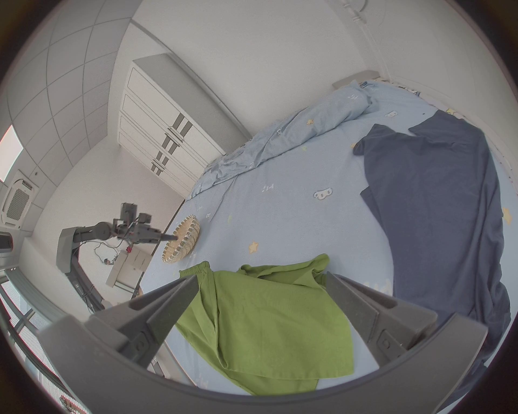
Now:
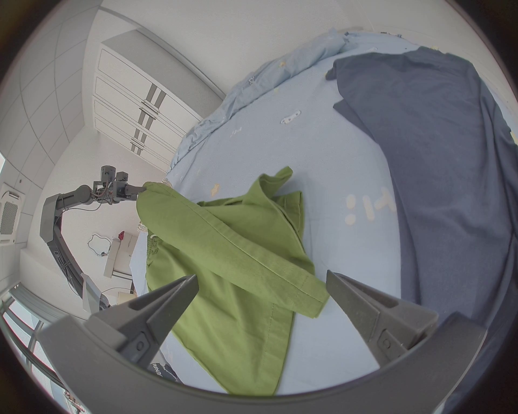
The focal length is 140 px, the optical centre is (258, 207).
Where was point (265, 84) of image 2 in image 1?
[293, 139]
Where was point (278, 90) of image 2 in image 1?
[306, 149]
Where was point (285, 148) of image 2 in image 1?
[320, 228]
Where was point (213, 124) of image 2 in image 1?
[240, 167]
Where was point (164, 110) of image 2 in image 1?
[189, 140]
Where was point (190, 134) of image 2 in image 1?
[214, 169]
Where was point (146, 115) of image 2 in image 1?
[171, 140]
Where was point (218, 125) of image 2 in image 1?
[245, 170]
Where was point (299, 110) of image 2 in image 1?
[330, 187]
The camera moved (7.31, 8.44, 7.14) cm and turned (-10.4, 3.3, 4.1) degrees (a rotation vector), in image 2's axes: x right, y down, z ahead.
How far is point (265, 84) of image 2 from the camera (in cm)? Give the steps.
In image 1: (293, 139)
Lens distortion: too large to triangulate
Depth by eye ≈ 46.0 cm
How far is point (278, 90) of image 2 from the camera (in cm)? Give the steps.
In image 1: (306, 149)
Lens distortion: too large to triangulate
Depth by eye ≈ 41.2 cm
